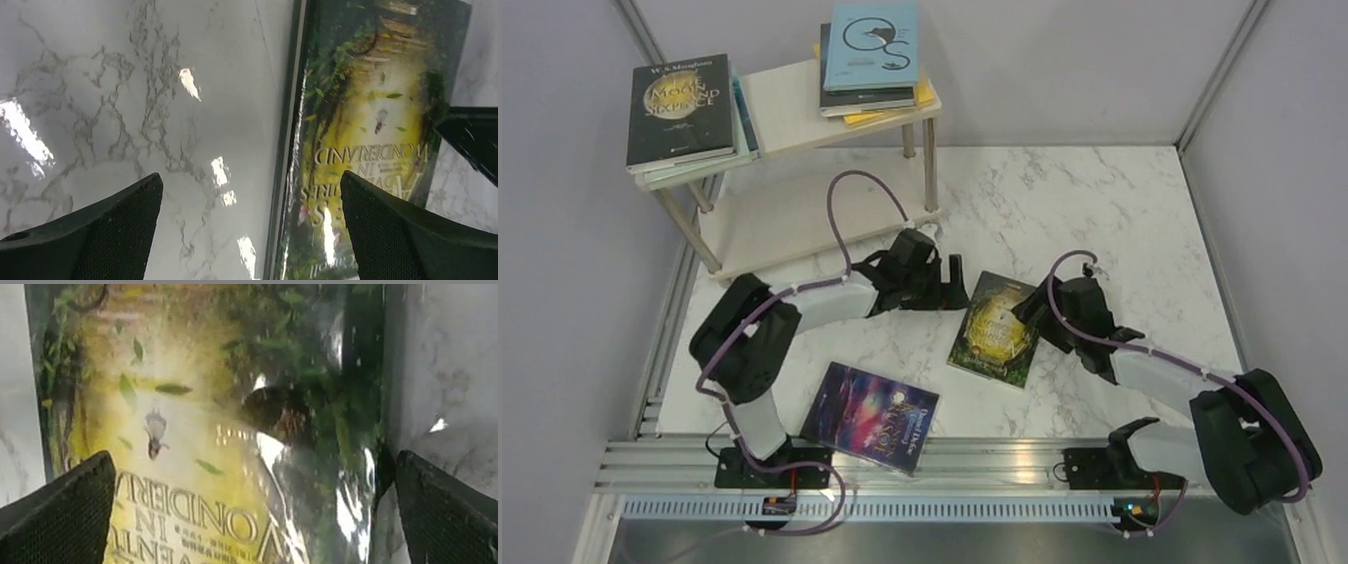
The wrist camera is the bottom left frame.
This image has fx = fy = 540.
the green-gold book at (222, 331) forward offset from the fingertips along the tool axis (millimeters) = 34
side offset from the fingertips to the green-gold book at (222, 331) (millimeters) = left by 9
